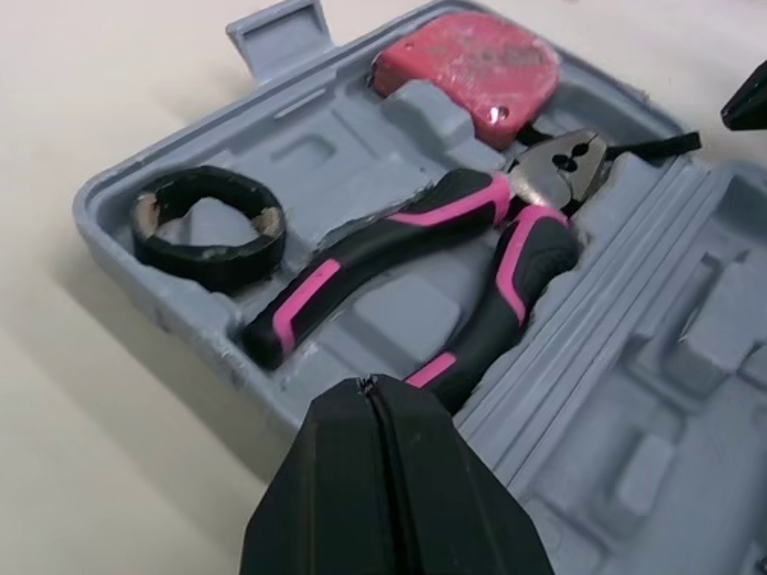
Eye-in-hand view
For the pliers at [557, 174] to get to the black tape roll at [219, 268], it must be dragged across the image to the left.
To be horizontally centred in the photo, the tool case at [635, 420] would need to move left.
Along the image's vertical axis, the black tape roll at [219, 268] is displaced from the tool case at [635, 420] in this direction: up.
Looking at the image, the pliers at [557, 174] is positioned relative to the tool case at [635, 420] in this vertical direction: up.
